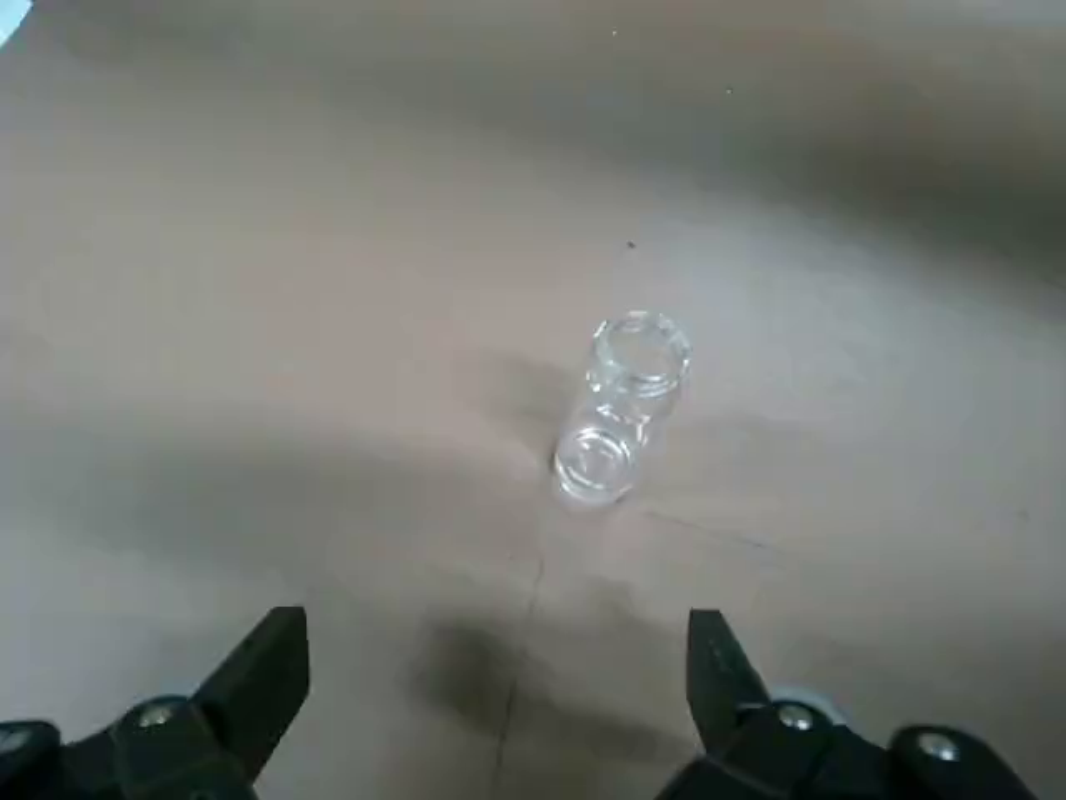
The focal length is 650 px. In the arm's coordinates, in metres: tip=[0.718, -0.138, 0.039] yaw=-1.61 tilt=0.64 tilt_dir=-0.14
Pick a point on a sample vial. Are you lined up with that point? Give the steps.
Sample vial: pixel (622, 409)
Going straight down, the gripper lands at: (499, 645)
Error right in the picture: about 0.035 m
Error up in the picture: about 0.069 m
Picture right, in the arm's axes = (cos(yaw), sin(yaw)) = (cos(-1.61), sin(-1.61)) = (-0.039, -0.999)
Picture up, in the arm's axes = (-sin(yaw), cos(yaw)) = (0.999, -0.039)
Move = error right * picture right + error up * picture up = 0.035 * (-0.039, -0.999) + 0.069 * (0.999, -0.039) = (0.068, -0.038) m
New position = tip + move = (0.718, -0.138) + (0.068, -0.038) = (0.786, -0.176) m
Distance to move = sqrt(0.068^2 + (-0.038)^2) = 0.078 m
Lined up (within 0.02 m)? 0.078 >= 0.02, so no
